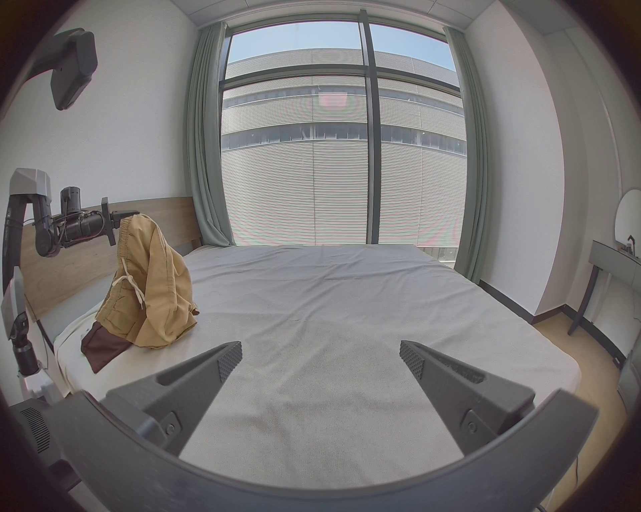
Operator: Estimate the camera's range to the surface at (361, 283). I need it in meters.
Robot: Looks like 0.766 m.
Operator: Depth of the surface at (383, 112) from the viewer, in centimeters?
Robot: Its depth is about 115.8 cm.
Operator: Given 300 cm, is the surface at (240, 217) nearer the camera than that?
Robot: Yes.
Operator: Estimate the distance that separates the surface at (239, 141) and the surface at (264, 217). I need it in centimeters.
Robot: Just about 74.6 cm.
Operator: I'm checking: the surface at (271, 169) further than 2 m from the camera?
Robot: No.
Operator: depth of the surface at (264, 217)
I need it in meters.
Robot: 1.502 m or so.
